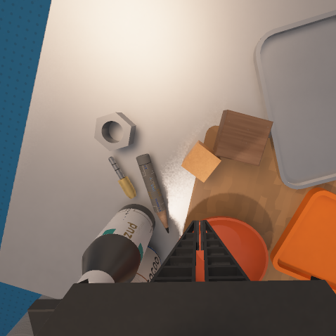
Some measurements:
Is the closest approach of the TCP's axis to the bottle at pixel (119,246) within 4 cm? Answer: No
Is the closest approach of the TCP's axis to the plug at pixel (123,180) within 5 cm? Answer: No
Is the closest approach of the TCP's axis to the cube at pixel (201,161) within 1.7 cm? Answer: No
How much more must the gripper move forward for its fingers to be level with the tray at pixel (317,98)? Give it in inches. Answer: 4.3
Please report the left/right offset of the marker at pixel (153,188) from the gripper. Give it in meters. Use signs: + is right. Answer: -0.055
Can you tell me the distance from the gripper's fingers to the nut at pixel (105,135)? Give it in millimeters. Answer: 161
